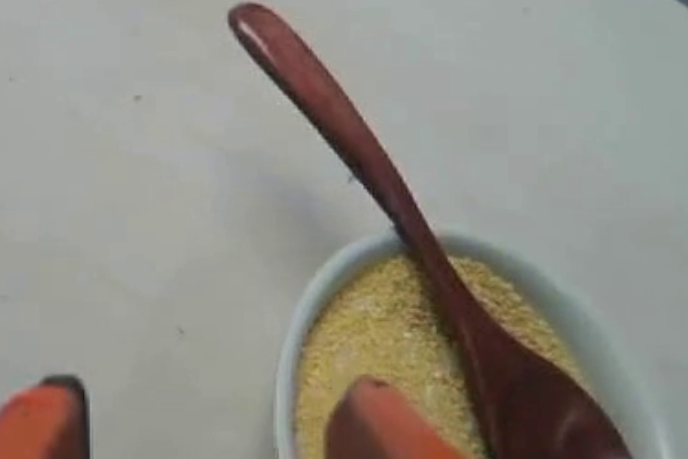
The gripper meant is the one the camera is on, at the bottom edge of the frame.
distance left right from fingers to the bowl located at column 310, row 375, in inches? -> Roughly 1in to the right.
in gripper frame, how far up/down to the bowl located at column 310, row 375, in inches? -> Shift 2in down.
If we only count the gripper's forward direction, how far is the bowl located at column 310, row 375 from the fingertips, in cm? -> About 9cm, forward only.
